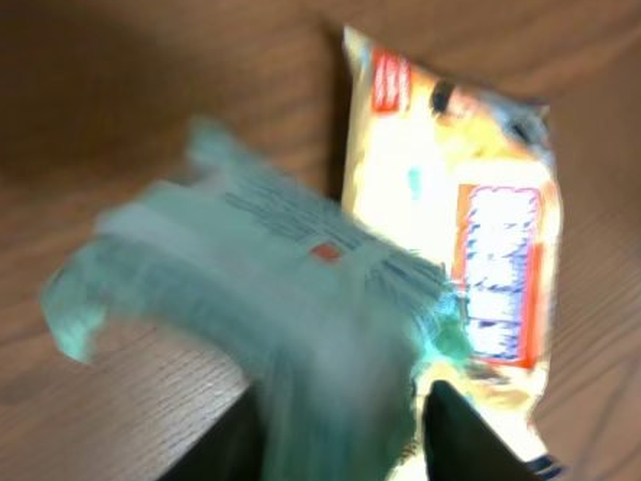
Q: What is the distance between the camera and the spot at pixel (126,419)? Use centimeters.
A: Approx. 20.4 cm
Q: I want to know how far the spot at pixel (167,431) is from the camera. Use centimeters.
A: Approx. 20.9 cm
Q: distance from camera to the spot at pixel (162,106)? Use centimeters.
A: Approx. 20.7 cm
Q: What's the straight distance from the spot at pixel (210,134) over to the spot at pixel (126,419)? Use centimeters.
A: Approx. 12.9 cm
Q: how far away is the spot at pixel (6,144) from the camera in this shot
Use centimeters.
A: Approx. 18.8 cm
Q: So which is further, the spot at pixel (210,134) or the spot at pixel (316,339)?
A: The spot at pixel (210,134)
